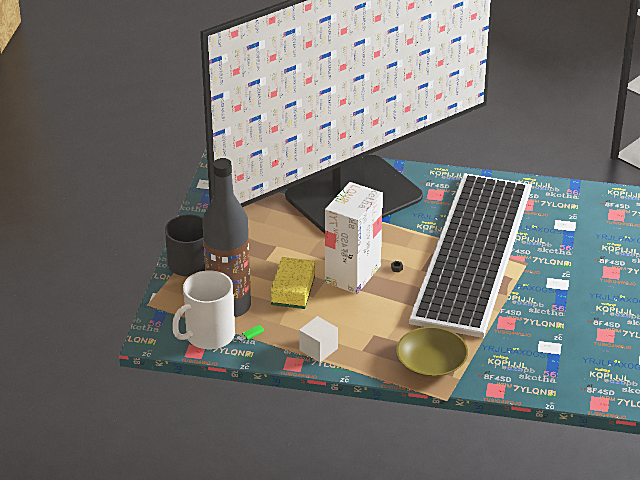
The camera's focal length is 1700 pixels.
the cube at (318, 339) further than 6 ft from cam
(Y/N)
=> Y.
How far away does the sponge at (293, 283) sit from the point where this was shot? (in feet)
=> In camera coordinates, the sponge at (293, 283) has a depth of 9.6 ft.
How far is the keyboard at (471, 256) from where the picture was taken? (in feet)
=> The range from the camera to the keyboard at (471, 256) is 9.9 ft.
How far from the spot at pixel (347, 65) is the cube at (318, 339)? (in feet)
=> The direct distance between the cube at (318, 339) and the spot at pixel (347, 65) works out to 1.7 ft.
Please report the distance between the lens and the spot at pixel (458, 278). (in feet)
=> The camera is separated from the spot at pixel (458, 278) by 9.7 ft.
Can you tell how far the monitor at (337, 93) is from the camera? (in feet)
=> The estimated depth of the monitor at (337, 93) from the camera is 9.8 ft.
